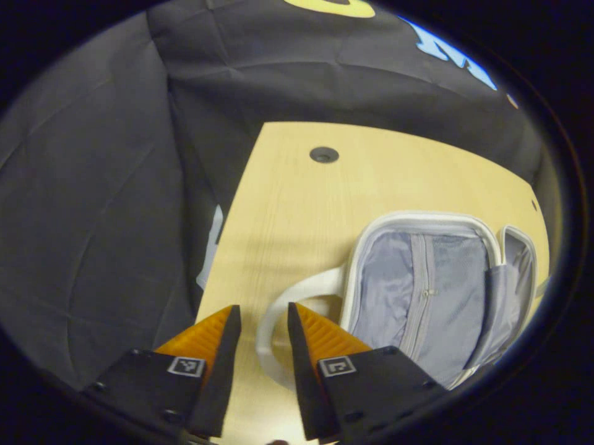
Depth check: which is nearer the camera, the spot at pixel (x=320, y=158) or the spot at pixel (x=189, y=356)? Answer: the spot at pixel (x=189, y=356)
Hey, which is nearer the camera, the spot at pixel (x=172, y=254) or the spot at pixel (x=380, y=110)? Answer: the spot at pixel (x=380, y=110)
camera to the spot at pixel (x=173, y=152) distance pls
Roughly is fine. Answer: roughly 612 millimetres
For the log: distance between the spot at pixel (x=159, y=235) and the spot at pixel (x=198, y=135)? Roughly is fine. Answer: roughly 513 millimetres
